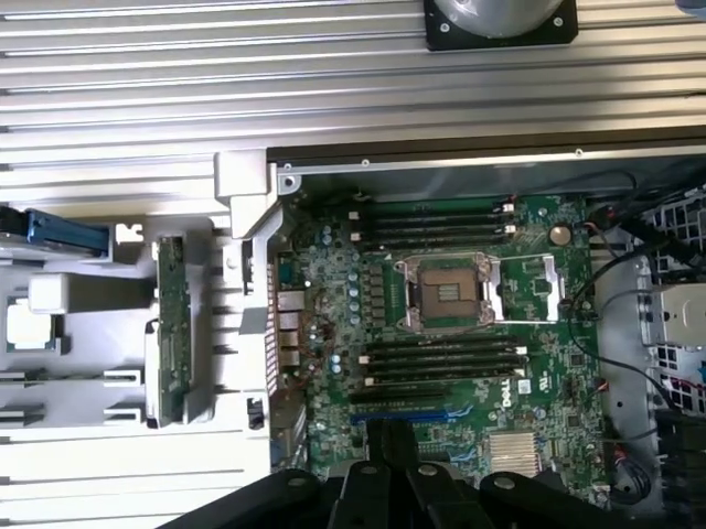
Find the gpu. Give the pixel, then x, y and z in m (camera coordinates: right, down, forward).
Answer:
[169,332], at (-0.157, 0.054, 0.373)

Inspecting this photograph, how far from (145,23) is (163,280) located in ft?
0.97

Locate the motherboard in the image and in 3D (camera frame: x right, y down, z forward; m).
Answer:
(463, 364), at (0.107, 0.090, 0.414)

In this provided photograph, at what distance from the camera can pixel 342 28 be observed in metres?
0.46

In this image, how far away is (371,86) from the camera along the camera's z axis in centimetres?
45.6

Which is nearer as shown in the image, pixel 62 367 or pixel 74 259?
pixel 74 259

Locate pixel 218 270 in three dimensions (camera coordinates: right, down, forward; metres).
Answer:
(-0.135, 0.001, 0.442)

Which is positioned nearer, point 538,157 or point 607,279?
point 538,157

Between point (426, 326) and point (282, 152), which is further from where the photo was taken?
point (426, 326)

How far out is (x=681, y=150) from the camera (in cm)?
27.8

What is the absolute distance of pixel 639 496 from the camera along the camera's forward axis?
40.1 cm

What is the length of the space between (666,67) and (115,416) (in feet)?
2.17

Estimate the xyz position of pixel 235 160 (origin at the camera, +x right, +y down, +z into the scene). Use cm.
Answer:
(-7.4, -7.0, 27.7)

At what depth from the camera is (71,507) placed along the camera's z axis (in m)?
0.43

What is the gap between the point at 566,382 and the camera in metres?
0.41

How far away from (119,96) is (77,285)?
248 mm

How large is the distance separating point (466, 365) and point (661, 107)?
33.9 centimetres

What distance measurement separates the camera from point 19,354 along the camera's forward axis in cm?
42.8

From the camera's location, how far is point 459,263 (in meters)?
0.42
